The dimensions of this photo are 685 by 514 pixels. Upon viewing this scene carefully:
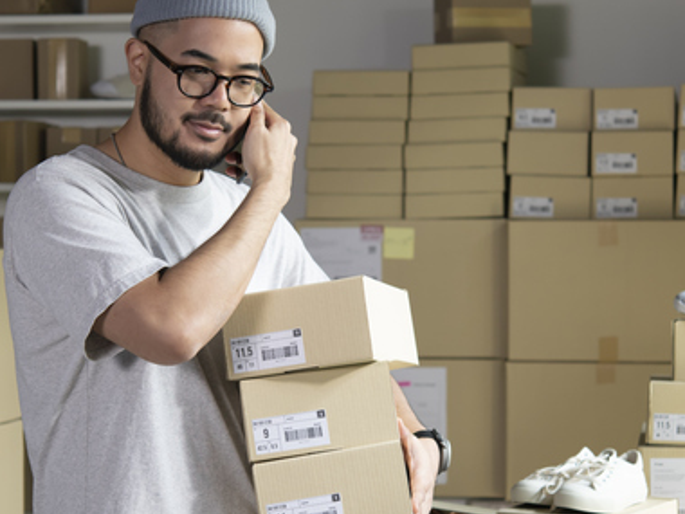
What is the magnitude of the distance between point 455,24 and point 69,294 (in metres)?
2.24

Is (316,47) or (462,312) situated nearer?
(462,312)

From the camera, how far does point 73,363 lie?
135 centimetres

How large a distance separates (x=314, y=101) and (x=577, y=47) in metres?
0.86

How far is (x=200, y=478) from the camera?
1355 mm

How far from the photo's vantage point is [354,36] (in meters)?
3.70

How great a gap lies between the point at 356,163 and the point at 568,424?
0.92 meters

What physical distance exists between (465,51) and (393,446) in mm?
2032

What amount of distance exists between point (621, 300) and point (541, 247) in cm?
25

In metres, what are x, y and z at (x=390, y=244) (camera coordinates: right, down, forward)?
(0.13, -0.03, 3.16)

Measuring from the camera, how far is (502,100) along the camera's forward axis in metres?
3.17

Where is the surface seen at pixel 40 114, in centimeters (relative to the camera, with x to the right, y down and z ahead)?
(-98, -46, 383)

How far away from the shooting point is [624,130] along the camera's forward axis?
3101mm

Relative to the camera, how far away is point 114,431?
1328 mm

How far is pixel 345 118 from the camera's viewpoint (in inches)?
128

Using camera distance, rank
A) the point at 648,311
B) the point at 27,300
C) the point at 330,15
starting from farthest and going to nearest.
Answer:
the point at 330,15, the point at 648,311, the point at 27,300

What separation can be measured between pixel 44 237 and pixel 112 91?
7.73ft

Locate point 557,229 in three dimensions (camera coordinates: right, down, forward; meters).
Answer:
(0.56, -0.07, 3.01)

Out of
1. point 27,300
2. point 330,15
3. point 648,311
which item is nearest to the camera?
point 27,300

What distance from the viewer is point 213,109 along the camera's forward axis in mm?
1433

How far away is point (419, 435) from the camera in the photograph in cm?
154

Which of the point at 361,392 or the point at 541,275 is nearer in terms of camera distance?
the point at 361,392

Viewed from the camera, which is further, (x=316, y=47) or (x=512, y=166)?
(x=316, y=47)
